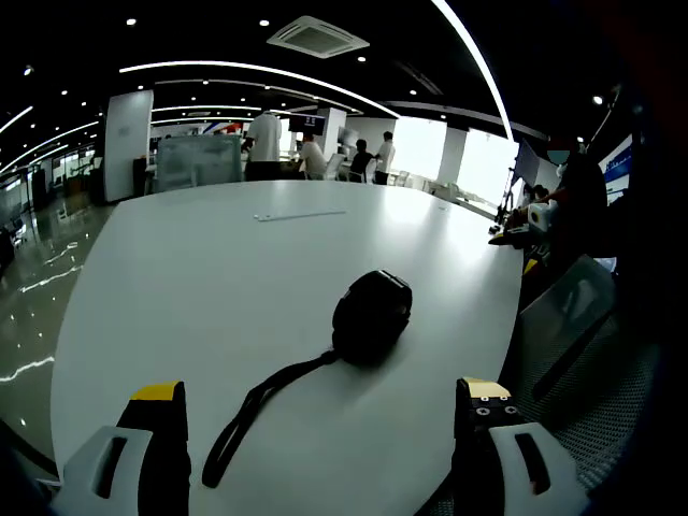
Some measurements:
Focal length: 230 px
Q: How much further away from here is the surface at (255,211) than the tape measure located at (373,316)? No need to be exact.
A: 420 mm
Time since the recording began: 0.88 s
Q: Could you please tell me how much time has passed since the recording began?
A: 0.88 s have passed since the recording began.
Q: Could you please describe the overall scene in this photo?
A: The photo shows a wide, distorted view of a large indoor space that looks like an office, with a pale table filling much of the foreground. A dark object with a strap-like tail lies on the table, and gripper fingers show at the bottom edge. Several people are gathered in the background under bright strip lights.
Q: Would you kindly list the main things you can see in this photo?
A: I can see a white table, a dark object with a strap, gripper fingers, chairs, people, windows and ceiling lights.
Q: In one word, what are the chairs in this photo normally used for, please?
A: Sitting
